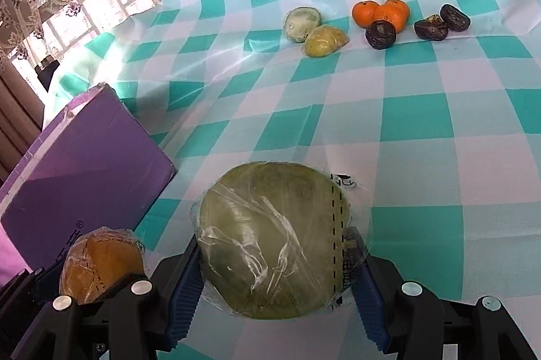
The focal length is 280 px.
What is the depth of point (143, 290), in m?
0.07
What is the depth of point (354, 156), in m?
0.20
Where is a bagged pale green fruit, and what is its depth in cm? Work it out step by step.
Position in the image: (273, 222)
Edge pixels: (196, 233), (343, 247)
Size in the image = √((343 − 196)² + (247 − 233)²) = 148 px
Physical size ≈ 5.4 cm
Depth = focal length × physical size / size in the image = 280 × 5.4 / 148 = 10.2 cm
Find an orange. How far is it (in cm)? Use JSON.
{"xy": [361, 13], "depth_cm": 34.1}
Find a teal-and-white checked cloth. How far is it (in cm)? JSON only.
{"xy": [492, 146], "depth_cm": 15.2}
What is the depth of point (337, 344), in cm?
11.8
